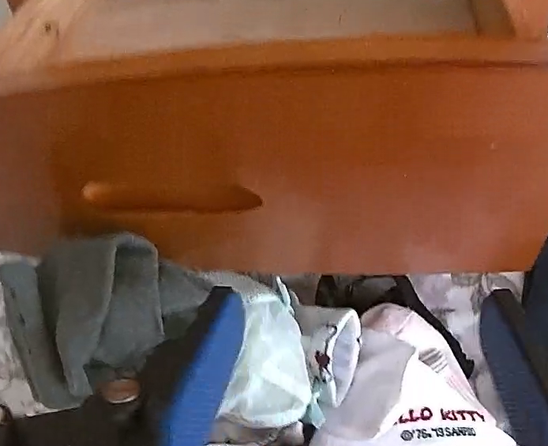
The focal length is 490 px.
**Tell me whether the spot at pixel (x=35, y=137) is closer to the camera than the spot at pixel (x=382, y=285). Return JSON.**
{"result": true}

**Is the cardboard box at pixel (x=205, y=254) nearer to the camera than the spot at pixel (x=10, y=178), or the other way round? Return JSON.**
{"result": null}

**Find a white Hello Kitty garment and give the pixel. Return JSON.**
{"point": [420, 408]}

